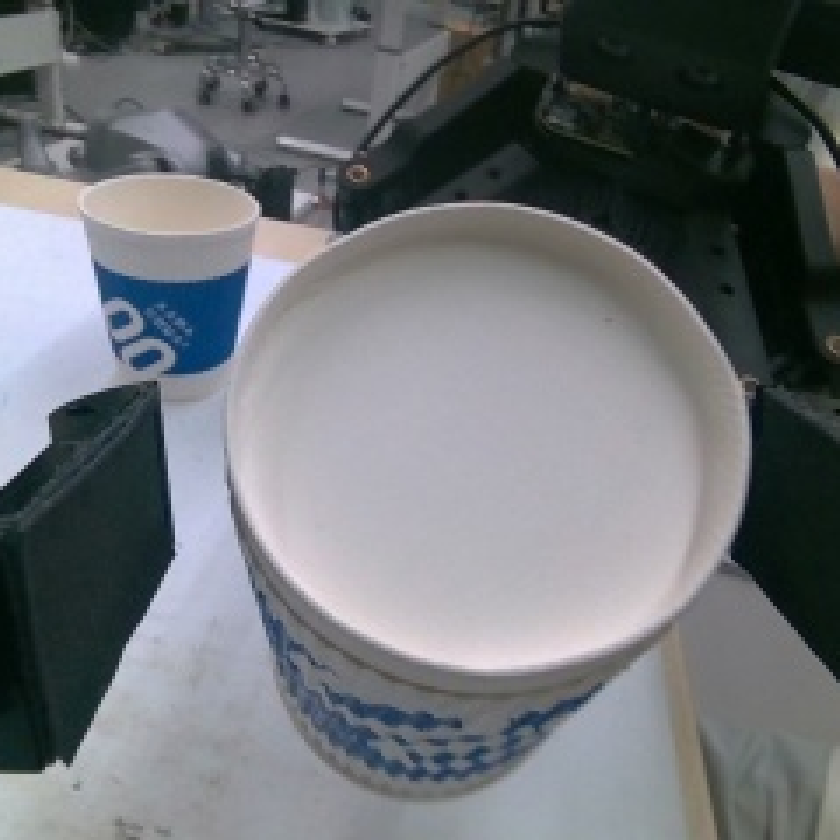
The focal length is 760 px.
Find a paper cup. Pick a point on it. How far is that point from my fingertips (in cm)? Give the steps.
Where the fingertips would meet: pixel (450, 469), depth ≈ 11.4 cm
Paper cup: pixel (491, 428), depth ≈ 8.4 cm
Forward = object depth - fingertip depth = 8.4 - 11.4 = -3.0 cm
Right of the fingertips ≈ 0.2 cm
Down from the fingertips ≈ -0.6 cm
Straight-line distance = √(forward² + right² + down²) = √((-3.0)² + 0.2² + (-0.6)²) = 3.1 cm
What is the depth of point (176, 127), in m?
1.957
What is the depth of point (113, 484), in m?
0.086
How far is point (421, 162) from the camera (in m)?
0.176
